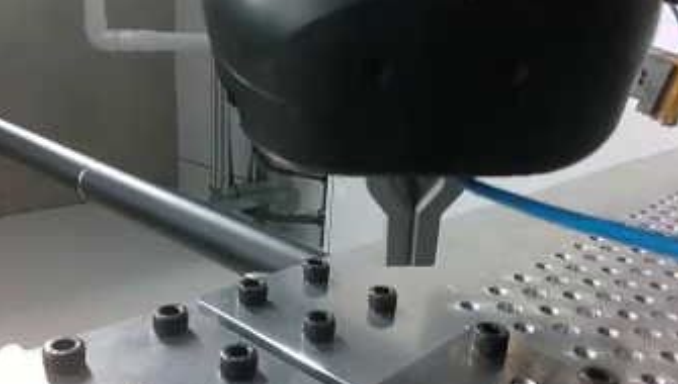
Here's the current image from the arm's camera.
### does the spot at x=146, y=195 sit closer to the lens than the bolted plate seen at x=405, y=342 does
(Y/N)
N

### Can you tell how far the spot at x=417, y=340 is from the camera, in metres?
Roughly 0.181 metres from the viewpoint.

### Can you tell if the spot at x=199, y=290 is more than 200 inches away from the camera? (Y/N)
N

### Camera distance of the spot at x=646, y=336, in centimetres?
20.1 centimetres, roughly.

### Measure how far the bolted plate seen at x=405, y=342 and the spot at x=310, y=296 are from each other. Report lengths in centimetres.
That's roughly 4.0 centimetres.

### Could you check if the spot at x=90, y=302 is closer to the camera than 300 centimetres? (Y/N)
Y

